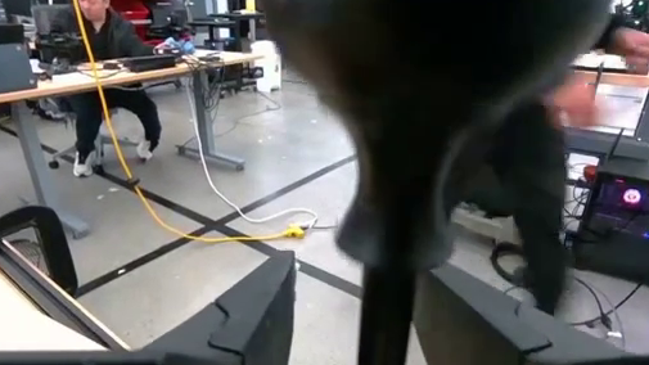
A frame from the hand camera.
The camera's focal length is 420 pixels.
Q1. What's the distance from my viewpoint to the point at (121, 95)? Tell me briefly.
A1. The camera depth at the point at (121, 95) is 2.71 m.

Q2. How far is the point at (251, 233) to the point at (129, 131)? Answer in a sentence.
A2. The segment joining the point at (251, 233) and the point at (129, 131) has a length of 1.79 m.

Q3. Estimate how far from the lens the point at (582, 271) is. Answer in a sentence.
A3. The estimated depth of the point at (582, 271) from the camera is 1.94 m.

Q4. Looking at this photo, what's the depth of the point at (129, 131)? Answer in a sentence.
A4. Looking through the camera, the point at (129, 131) is about 3.37 m away.

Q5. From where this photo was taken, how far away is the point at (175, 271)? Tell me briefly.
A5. The point at (175, 271) is at a depth of 1.92 m.

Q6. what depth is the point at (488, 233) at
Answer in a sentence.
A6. The camera is separated from the point at (488, 233) by 2.16 m.

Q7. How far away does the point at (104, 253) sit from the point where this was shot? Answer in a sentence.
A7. The image puts the point at (104, 253) at a depth of 2.03 m.

